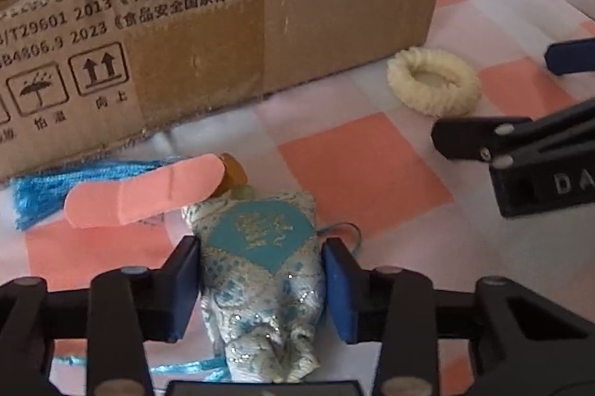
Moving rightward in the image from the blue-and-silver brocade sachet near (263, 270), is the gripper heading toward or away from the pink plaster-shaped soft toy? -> away from
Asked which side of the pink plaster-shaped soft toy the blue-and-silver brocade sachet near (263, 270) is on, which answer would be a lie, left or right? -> left
